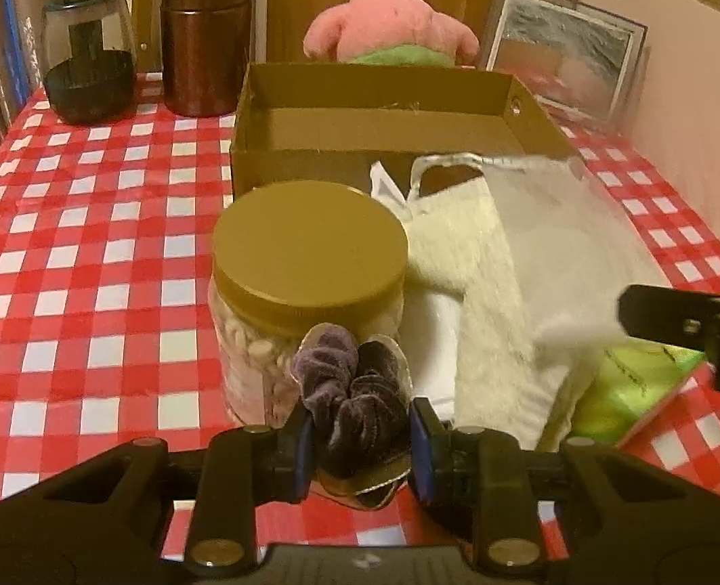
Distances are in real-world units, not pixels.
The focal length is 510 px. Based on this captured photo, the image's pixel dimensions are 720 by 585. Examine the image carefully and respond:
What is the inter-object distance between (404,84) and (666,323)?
1.669 ft

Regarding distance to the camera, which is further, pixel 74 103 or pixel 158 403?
pixel 74 103

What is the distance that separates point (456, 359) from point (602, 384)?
0.08 meters

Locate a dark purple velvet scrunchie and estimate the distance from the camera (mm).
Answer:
(353,392), 142 mm

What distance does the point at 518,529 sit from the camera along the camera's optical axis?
6.6 cm

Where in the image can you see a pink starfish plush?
(390, 3)

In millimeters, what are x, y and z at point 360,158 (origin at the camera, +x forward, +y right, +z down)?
(416, 0, -113)

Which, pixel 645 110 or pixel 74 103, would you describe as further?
pixel 645 110

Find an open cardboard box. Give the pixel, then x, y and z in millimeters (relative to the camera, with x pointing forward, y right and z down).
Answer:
(393,128), at (568, 39, -191)

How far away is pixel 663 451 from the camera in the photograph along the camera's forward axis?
302mm

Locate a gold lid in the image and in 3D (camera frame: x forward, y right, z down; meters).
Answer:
(309, 290), at (0.208, -0.021, -0.001)

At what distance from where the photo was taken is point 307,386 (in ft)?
0.47

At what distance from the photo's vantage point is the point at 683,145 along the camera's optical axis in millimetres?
539

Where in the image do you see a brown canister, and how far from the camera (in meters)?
(207, 36), 0.505 meters

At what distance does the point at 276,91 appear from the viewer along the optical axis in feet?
1.86

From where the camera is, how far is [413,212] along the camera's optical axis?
31.0 centimetres

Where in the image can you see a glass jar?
(89, 53)

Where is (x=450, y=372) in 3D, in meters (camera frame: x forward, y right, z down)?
(0.263, 0.048, 0.042)

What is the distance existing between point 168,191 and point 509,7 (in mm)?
505

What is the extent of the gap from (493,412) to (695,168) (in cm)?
50.6

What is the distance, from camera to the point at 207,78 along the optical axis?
21.23 inches

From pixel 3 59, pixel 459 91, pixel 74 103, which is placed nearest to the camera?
pixel 74 103

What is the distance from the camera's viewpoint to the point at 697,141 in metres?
0.51
